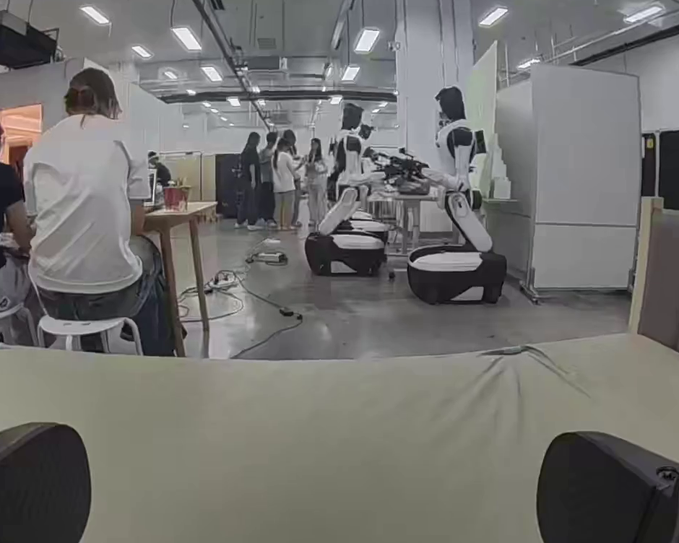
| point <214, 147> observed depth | 6.99 m. |
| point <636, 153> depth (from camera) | 2.60 m. |
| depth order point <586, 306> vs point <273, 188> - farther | Point <273, 188>. |
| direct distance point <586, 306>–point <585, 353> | 2.15 m. |
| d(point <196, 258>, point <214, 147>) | 5.51 m. |
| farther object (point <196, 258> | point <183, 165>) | Point <183, 165>. |
